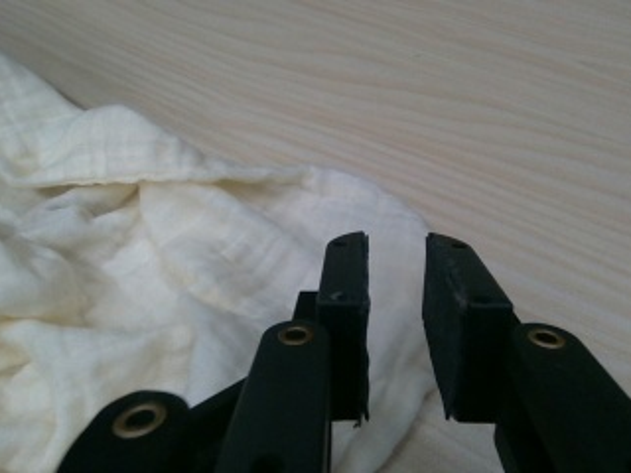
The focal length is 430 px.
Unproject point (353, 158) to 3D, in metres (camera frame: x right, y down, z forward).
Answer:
(0.017, -0.034, 0.189)

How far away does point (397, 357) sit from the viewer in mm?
120

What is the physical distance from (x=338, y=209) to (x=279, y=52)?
0.12 metres

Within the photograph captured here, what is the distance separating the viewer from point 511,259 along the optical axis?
155 millimetres

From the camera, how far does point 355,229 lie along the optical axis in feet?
0.54

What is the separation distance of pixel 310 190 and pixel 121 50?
152mm

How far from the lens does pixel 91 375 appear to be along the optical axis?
0.395 feet

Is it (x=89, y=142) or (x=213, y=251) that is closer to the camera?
(x=213, y=251)

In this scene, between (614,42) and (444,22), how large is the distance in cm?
9.6

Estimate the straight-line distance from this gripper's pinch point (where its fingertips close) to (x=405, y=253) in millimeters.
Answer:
47

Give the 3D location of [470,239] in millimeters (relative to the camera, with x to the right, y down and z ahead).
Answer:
(60, 1, 161)

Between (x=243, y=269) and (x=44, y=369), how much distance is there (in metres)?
0.06

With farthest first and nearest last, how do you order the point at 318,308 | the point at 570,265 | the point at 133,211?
the point at 133,211
the point at 570,265
the point at 318,308

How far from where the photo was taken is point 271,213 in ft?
0.56

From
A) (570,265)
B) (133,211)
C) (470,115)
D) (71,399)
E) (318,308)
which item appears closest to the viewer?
(318,308)

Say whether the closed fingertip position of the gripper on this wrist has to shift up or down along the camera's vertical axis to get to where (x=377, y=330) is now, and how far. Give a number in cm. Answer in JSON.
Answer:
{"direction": "down", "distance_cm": 2.2}

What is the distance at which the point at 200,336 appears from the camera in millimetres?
130

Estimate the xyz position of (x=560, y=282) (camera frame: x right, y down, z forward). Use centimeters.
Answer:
(8.9, 1.7, 14.8)

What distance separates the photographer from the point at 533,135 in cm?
19.1

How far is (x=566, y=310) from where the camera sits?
142 millimetres

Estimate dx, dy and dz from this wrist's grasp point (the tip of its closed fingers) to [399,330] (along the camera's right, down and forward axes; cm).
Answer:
(0.7, 2.2, 1.7)

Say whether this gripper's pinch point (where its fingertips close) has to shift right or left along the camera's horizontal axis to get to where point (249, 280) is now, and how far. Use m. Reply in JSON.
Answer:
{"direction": "left", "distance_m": 0.041}

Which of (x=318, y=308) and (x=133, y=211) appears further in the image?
(x=133, y=211)

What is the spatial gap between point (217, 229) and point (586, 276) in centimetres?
13.8

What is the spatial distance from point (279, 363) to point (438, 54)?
0.711 ft

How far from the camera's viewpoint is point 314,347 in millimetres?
67

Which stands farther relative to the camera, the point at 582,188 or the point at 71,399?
the point at 582,188
